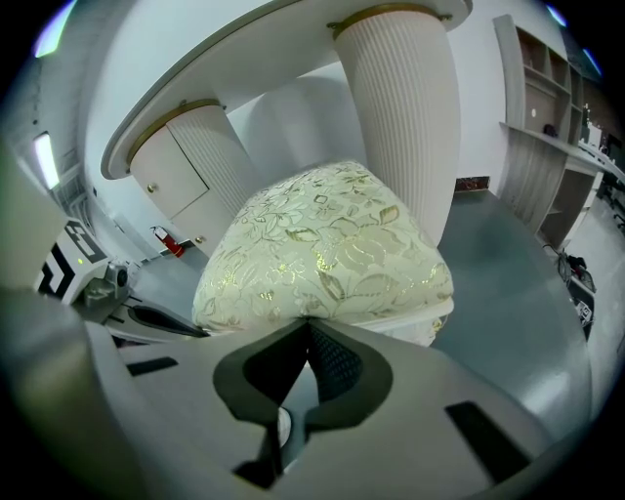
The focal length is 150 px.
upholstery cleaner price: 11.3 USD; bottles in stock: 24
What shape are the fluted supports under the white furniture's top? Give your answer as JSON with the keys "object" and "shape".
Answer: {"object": "fluted supports", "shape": "rounded, like columns"}
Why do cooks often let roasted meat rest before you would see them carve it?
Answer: Resting helps the meat hold on to its juices, so less runs out when it's cut.
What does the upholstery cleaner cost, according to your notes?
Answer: 11.3 USD
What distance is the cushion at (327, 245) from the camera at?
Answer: 4.9 inches
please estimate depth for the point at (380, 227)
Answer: 4.8 inches
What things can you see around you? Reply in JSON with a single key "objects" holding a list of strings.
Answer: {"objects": ["floral padded seat", "white desk with fluted pedestals", "shelving unit", "ceiling lights", "red object on the floor", "gripper fingers"]}
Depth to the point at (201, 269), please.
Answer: 48.2 inches
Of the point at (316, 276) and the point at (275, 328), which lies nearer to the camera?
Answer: the point at (275, 328)
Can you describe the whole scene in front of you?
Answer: I'm looking at a padded seat with a pale floral fabric and shiny gold details, set in front of a white vanity or desk with fluted, rounded pedestals and gold trim. My gripper's dark fingertips are at the bottom of the view. Around the room there are a grey floor, a shelving unit with a desk on the right, and bright ceiling lights on the left.
